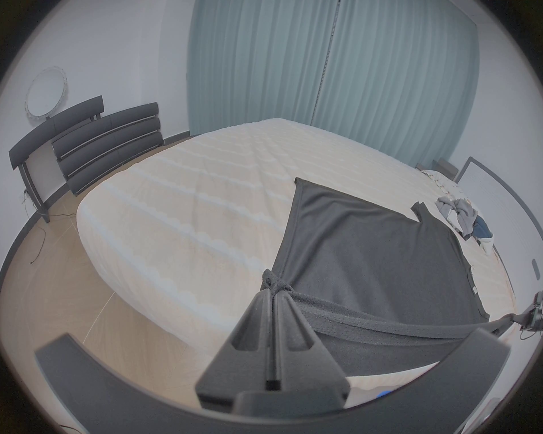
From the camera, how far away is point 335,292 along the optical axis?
16.4cm

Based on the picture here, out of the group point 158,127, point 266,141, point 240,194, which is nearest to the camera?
point 240,194

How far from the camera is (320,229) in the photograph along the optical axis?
0.232 meters

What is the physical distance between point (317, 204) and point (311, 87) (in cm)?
147.7

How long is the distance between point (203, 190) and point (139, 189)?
143mm

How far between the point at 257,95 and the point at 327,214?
5.402 feet

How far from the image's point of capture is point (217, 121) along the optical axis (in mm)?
1612

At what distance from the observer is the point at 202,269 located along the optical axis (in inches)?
6.36

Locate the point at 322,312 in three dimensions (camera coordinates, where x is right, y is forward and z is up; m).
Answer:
(0.052, 0.130, -0.097)

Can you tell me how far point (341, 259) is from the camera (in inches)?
7.84

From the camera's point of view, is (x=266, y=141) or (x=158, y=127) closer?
(x=266, y=141)

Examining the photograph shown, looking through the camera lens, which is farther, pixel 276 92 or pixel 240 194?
pixel 276 92

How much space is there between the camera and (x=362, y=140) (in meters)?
1.260

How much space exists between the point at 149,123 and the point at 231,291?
1.992 m

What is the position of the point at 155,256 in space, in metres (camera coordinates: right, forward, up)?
(-0.150, 0.158, -0.051)

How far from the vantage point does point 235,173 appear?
1.077ft

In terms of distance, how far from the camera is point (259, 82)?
118.2 centimetres

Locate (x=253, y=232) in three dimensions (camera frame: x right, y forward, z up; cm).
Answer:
(-2.7, 21.5, -2.2)

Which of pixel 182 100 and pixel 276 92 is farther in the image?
pixel 182 100

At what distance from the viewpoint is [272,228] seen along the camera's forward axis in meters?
0.225

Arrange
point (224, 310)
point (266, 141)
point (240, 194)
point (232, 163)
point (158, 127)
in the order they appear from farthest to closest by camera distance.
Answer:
point (158, 127)
point (266, 141)
point (232, 163)
point (240, 194)
point (224, 310)

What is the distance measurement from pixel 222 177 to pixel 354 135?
5.029 ft

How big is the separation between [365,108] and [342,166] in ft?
3.968
